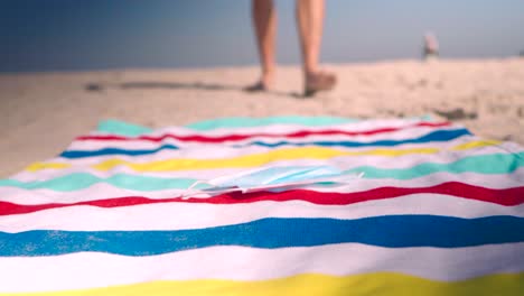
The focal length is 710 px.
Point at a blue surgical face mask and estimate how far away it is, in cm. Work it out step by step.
Pixel: (273, 179)
Endpoints: (188, 188), (361, 175)
Size in pixels = √((361 − 188)² + (188 − 175)²) = 173 px
Physical size ≈ 18.0 cm
Depth = focal length × physical size / size in pixels = 710 × 18.0 / 173 = 73.9 cm
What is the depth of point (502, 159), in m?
0.771
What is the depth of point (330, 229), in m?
0.645
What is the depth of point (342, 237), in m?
0.633
